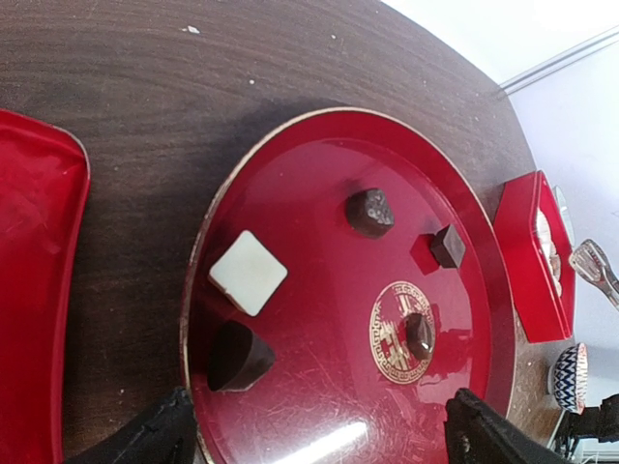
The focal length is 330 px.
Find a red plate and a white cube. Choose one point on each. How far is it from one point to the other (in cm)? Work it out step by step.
Red plate: at (338, 400), depth ≈ 16.7 cm
White cube: at (248, 273), depth ≈ 13.5 cm
Gap in the image plane ≈ 8.6 cm
Depth gap = 16.7 − 13.5 = 3.2 cm
Total distance = √(gap in the image plane² + depth gap²) = √(8.6² + 3.2²) = 9.2 cm
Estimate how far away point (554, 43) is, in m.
0.505
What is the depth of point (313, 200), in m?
0.190
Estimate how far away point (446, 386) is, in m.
0.227
